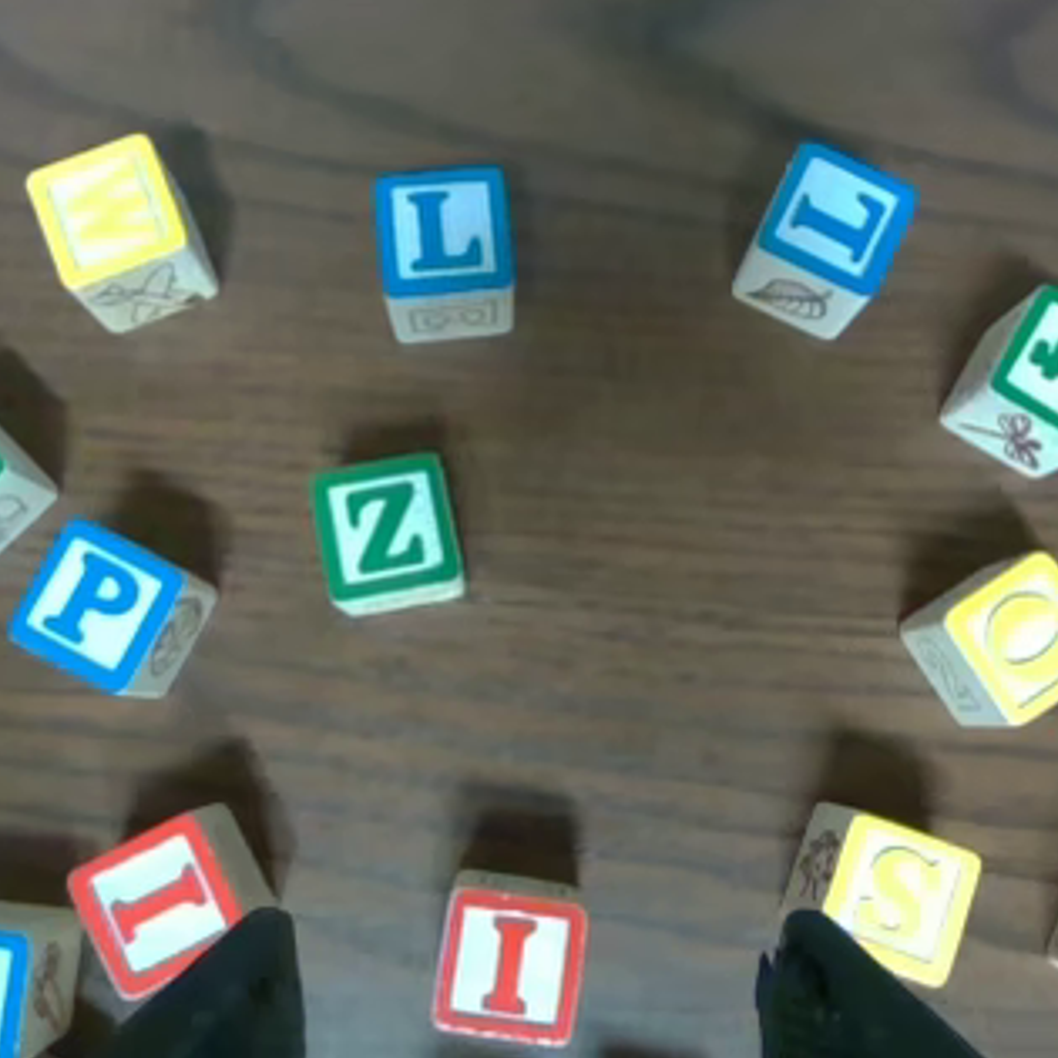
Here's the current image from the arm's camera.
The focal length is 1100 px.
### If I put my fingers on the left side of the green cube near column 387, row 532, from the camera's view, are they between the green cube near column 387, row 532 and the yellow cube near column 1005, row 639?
no

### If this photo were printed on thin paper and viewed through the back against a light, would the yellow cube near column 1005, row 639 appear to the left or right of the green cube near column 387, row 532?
left

